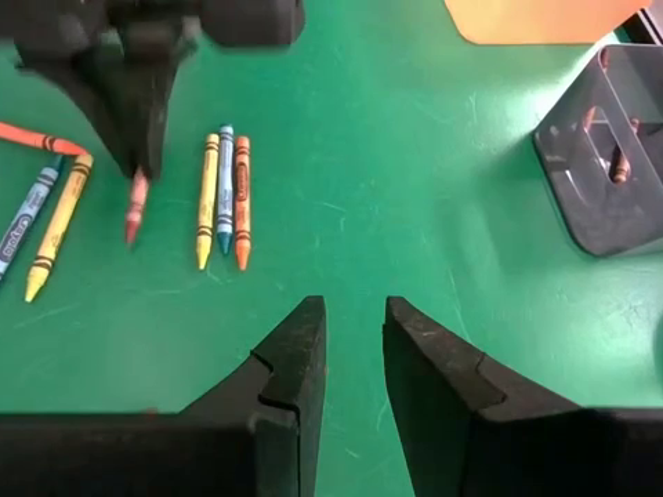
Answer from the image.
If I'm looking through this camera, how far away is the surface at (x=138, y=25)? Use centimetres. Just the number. 20.0
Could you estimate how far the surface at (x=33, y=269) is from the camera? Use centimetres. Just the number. 23.0
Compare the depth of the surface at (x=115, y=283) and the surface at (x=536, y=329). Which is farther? surface at (x=536, y=329)
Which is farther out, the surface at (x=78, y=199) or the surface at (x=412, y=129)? surface at (x=412, y=129)
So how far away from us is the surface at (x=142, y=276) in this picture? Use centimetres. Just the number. 25.0
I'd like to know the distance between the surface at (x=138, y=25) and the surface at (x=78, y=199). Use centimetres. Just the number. 11.1
